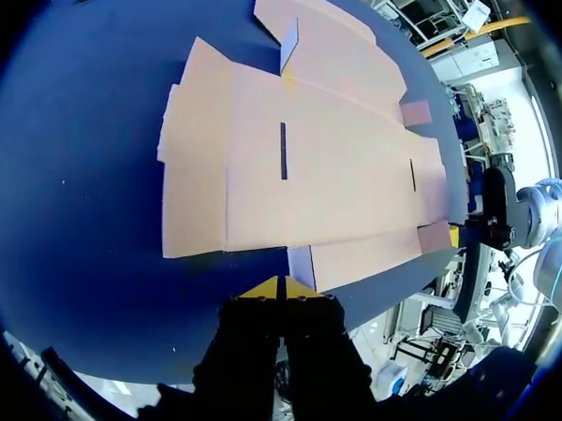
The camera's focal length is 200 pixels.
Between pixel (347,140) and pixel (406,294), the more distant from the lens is pixel (406,294).
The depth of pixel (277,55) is 14 cm.
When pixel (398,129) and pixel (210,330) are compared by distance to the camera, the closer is pixel (210,330).
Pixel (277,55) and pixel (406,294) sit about 32 cm from each other.
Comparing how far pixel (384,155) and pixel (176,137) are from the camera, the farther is pixel (384,155).
